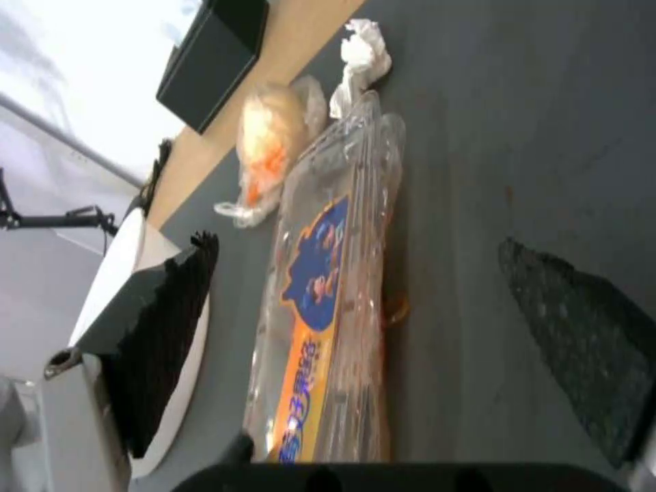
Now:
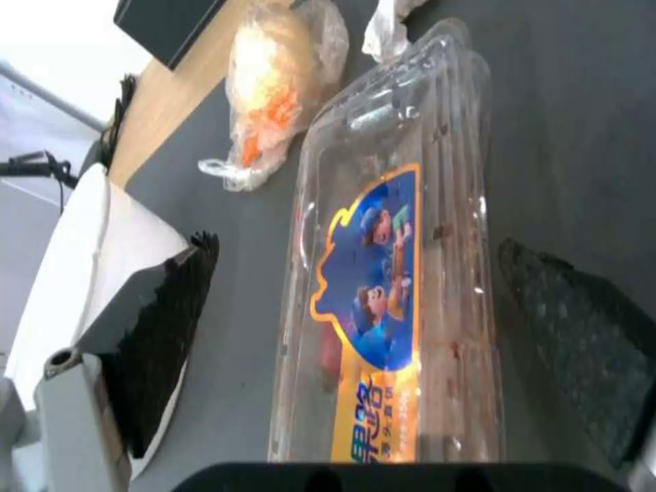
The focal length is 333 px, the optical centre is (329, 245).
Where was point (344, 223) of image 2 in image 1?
[306, 236]
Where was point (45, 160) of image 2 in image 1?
[94, 213]
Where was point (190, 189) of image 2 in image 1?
[210, 229]
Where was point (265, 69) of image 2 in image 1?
[264, 131]
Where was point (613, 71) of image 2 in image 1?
[486, 125]
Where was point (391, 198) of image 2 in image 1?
[336, 215]
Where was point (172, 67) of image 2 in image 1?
[201, 132]
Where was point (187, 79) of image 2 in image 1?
[213, 141]
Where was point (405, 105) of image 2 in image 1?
[347, 151]
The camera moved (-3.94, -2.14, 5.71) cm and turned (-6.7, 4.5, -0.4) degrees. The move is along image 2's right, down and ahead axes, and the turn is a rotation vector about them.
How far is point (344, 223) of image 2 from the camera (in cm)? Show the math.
Same point in image 1: (306, 236)
Lens distortion: small
With the camera's turn undone = (306, 236) rotated by (6.7, -4.5, 0.4) degrees = (279, 196)
Parallax in x = 279 - 344 = -65 px
Pixels from centre = 279 - 329 = -50 px
Depth = (focal length · move right - pixels from centre · move ahead) / parallax = (333 · (-3.94) - (-50) · 5.71) / (-65) = (-1312.02 - (-285.5)) / (-65) = -1026.52 / (-65) = 15.8 cm
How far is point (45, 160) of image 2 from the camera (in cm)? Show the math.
Same point in image 1: (94, 213)
Lens distortion: small, but non-square pixels can throw off triangulation
Depth by eye ≈ 69.6 cm
